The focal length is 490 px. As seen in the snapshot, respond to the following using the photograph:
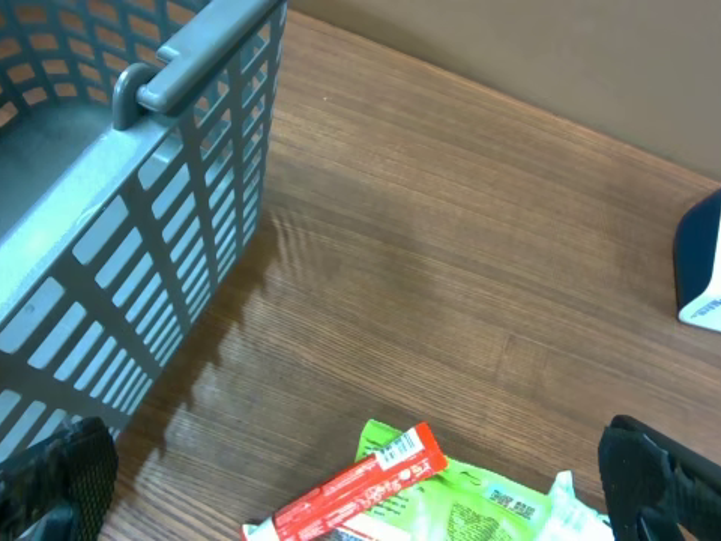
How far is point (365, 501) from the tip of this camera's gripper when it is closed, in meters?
0.267

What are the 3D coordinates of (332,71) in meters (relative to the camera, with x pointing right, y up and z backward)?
(-0.031, 0.222, -0.542)

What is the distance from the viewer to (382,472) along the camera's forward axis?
0.336 metres

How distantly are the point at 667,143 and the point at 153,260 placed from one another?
554mm

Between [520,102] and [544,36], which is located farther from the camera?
[520,102]

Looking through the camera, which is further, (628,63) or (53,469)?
(628,63)

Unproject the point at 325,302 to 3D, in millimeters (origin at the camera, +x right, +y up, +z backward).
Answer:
(-30, -28, -423)

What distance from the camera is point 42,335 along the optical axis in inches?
6.76

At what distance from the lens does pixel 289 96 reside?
20.38 inches

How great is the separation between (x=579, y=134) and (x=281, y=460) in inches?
18.35

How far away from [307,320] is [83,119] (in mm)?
278

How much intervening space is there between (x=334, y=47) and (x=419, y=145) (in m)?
0.162

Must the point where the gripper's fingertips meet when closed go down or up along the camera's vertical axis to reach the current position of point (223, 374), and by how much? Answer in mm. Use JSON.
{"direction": "down", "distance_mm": 49}

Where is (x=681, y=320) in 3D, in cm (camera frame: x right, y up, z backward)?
(30.7, -4.8, -46.3)

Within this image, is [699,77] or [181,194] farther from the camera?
[699,77]

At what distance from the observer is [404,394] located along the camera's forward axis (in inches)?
15.69

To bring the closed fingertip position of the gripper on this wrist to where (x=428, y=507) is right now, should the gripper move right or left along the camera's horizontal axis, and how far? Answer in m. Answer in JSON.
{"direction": "right", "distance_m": 0.048}

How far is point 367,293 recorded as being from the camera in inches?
17.02

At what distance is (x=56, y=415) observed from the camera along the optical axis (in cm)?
21.7

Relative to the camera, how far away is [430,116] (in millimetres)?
533

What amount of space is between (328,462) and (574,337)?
0.806 ft

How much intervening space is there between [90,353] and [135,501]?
181 millimetres

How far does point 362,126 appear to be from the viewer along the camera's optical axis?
0.513 meters

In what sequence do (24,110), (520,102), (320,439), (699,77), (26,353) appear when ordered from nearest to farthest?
(26,353)
(320,439)
(24,110)
(699,77)
(520,102)

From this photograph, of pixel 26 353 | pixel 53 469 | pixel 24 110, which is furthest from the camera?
pixel 24 110

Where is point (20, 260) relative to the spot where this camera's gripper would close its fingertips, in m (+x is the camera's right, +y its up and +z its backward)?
(-0.097, 0.037, -0.044)

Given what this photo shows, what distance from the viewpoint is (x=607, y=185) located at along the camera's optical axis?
1.718ft
